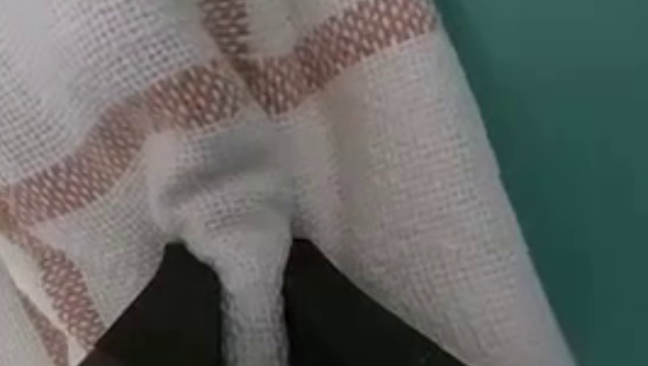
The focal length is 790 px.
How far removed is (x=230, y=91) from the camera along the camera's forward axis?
0.330ft

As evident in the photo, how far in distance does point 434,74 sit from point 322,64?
1.4 centimetres

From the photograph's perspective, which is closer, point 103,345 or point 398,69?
point 103,345

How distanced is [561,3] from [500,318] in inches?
1.66

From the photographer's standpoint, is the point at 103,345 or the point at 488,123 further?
the point at 488,123

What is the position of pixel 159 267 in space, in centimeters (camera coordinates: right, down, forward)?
(-2.1, 1.1, 9.7)

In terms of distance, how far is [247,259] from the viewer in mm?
95

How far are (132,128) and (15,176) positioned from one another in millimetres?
19

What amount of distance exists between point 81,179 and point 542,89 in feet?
0.21

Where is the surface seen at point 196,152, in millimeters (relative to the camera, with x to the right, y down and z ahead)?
(-16, -4, 97)

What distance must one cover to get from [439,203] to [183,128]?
0.04 m

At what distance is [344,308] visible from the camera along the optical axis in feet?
0.28

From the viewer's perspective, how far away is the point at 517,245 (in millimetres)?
112

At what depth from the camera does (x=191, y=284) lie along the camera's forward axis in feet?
0.30

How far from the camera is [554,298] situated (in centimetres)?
12.3

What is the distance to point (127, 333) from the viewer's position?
7.8cm

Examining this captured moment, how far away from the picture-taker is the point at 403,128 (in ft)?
0.35

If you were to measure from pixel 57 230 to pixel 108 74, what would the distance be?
0.02 meters

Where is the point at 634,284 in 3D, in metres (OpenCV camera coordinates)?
(0.042, 0.014, 0.120)

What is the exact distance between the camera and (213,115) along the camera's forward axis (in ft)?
0.32
